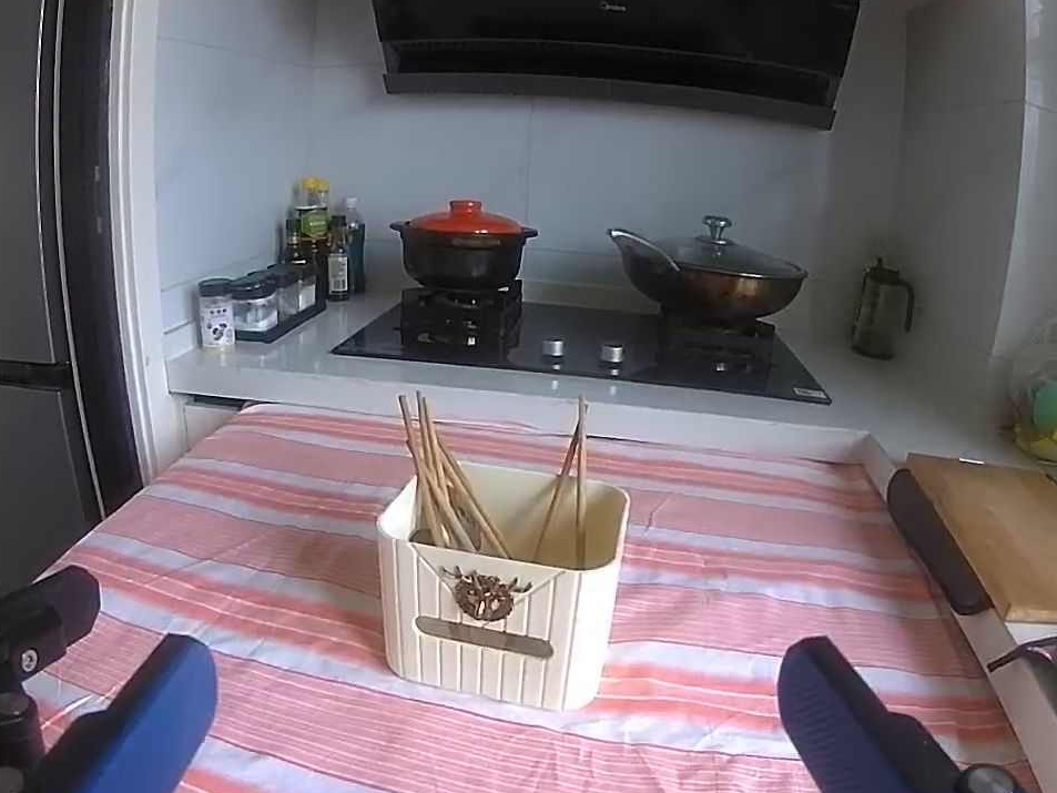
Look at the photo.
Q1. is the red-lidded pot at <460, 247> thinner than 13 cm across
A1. no

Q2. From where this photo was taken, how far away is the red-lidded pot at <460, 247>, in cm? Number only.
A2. 106.4

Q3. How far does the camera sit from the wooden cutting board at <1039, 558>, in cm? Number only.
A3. 48.3

